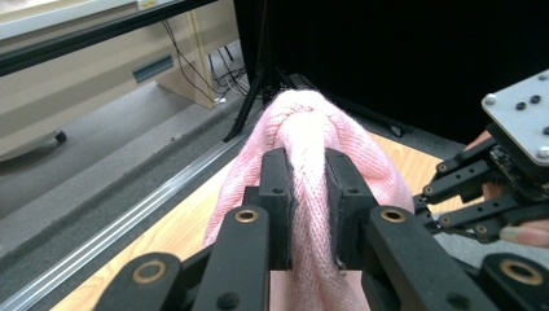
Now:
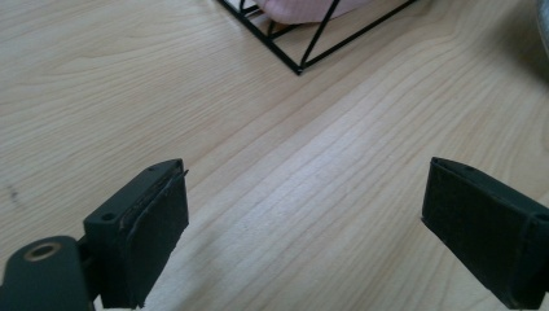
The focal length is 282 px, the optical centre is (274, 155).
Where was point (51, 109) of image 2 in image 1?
out of view
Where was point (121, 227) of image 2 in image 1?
on the gripper
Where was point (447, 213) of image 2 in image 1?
on the gripper
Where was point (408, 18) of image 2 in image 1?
out of view
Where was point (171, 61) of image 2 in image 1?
out of view
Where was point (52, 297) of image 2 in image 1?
on the gripper
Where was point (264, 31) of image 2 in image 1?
out of view
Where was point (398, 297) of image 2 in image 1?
out of view
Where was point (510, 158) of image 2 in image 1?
out of view
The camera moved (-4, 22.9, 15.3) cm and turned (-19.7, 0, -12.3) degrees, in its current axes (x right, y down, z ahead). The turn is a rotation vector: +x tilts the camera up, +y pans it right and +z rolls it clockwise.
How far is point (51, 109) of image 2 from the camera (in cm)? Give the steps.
Same point in image 1: out of view, so can't triangulate
Estimated depth ~ 15.5 cm
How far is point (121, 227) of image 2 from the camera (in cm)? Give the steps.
Same point in image 1: it moves with the camera, so can't triangulate
Estimated depth ~ 6.2 cm
